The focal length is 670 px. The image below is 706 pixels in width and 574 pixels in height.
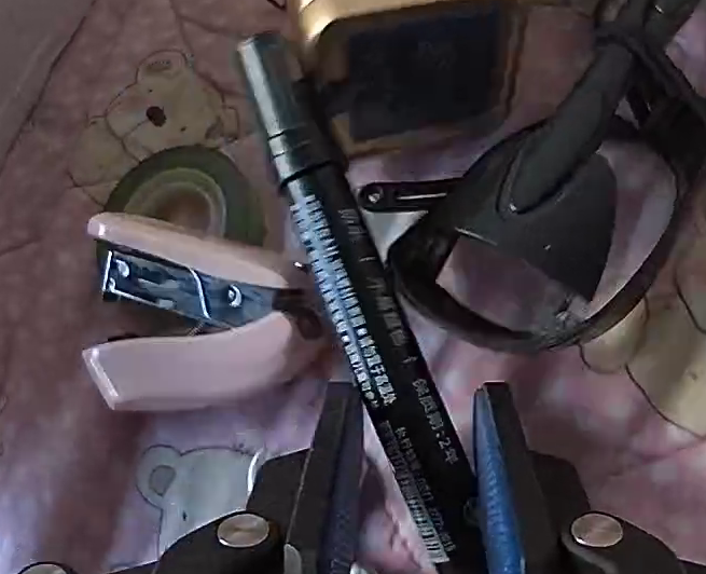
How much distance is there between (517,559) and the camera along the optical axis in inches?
3.00

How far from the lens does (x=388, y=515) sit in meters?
0.136

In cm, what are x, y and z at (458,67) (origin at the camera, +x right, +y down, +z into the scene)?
(2.3, -4.8, 13.8)

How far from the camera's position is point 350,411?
0.369 feet

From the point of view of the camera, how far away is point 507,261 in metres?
0.145

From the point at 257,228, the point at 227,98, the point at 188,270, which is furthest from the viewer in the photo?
the point at 227,98

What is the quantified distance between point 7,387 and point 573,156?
16.9cm

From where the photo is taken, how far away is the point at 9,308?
0.195 m

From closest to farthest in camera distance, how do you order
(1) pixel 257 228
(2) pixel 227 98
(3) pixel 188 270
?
1. (3) pixel 188 270
2. (1) pixel 257 228
3. (2) pixel 227 98

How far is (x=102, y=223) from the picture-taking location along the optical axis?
147 millimetres

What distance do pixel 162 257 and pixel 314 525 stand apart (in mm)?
79

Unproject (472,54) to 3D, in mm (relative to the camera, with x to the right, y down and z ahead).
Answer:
(25, -50, 136)

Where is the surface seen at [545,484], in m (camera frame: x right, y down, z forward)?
(0.028, 0.030, 0.092)

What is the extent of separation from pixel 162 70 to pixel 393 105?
0.103m

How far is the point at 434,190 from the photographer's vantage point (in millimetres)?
151

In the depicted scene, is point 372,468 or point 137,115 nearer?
point 372,468

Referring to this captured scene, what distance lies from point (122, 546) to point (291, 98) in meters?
0.117

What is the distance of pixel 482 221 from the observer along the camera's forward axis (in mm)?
126

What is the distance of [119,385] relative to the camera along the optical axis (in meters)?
0.149

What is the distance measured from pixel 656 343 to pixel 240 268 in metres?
0.089

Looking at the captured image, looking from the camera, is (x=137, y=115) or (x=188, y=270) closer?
(x=188, y=270)

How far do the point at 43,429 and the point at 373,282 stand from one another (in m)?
0.110

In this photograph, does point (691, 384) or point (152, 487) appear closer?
point (691, 384)
